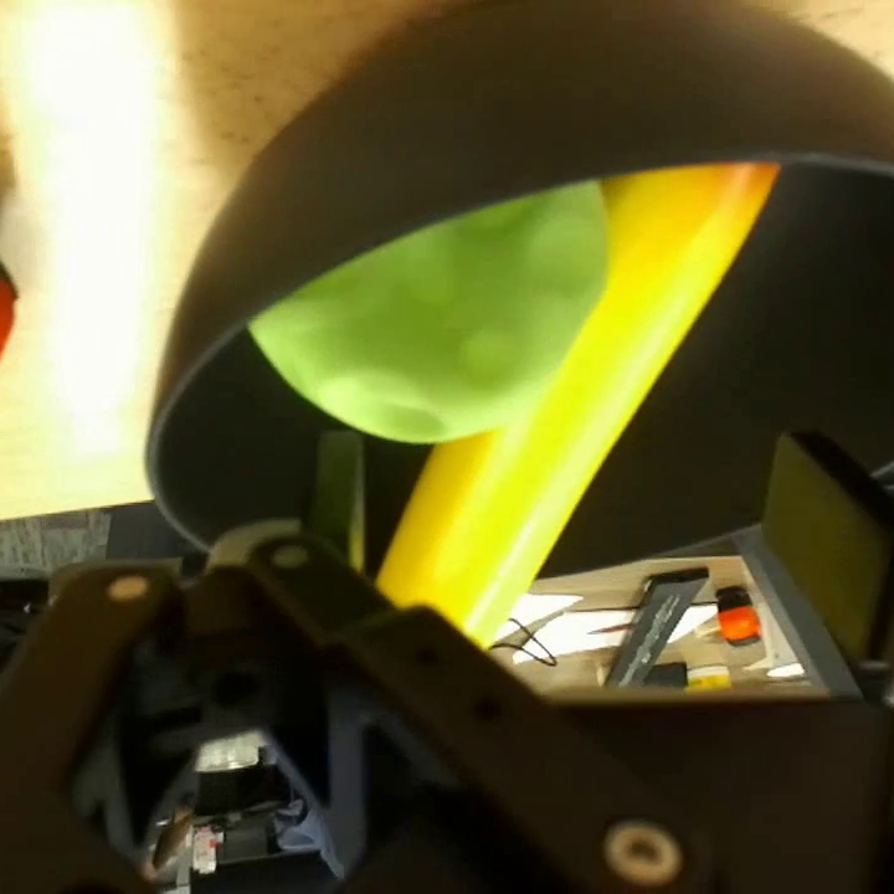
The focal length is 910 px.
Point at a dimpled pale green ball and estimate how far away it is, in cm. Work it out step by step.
Location: (421, 339)
Endpoints: (289, 384), (605, 279)
Size in the image = √((605 − 289)² + (384 − 279)²) = 333 px
Real size ≈ 5.7 cm
Distance from the camera = focal length × real size ÷ size in the image = 910 × 5.7 ÷ 333 = 15.6 cm
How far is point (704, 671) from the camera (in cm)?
172.6
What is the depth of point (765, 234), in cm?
20.7
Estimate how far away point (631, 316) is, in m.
0.17
